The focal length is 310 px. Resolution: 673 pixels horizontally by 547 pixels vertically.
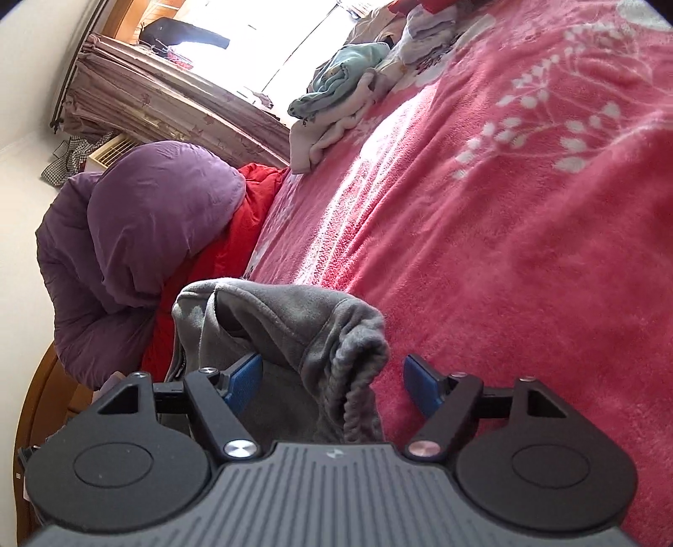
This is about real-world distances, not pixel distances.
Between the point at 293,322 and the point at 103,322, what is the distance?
931 millimetres

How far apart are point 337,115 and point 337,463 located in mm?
609

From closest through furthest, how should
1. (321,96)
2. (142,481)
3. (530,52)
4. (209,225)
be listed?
(142,481), (530,52), (321,96), (209,225)

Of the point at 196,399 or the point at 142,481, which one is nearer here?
the point at 142,481

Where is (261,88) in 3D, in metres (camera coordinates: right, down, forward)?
(-0.757, -2.093, 2.826)

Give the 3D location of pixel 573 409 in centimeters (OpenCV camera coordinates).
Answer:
(6.4, 3.4, 6.0)

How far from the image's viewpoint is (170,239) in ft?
2.013

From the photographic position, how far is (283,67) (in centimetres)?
270.8

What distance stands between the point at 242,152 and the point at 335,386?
2142 mm

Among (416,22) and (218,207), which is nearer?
(416,22)

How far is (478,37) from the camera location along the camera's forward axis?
28.1 centimetres

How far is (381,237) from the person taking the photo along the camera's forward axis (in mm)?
241

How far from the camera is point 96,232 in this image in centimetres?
58.5

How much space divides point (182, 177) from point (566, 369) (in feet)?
2.552

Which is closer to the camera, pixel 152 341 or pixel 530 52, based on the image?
pixel 530 52

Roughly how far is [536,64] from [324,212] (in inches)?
11.41

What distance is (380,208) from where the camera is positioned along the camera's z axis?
0.253m

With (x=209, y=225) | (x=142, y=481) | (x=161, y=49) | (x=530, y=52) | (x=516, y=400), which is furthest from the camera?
(x=161, y=49)

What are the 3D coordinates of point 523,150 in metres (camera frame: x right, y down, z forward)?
(0.115, -0.080, 0.151)

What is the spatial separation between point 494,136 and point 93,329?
3.385ft

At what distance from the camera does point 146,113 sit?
1718 mm

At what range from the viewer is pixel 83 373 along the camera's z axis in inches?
27.07

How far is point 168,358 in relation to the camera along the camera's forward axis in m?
0.674
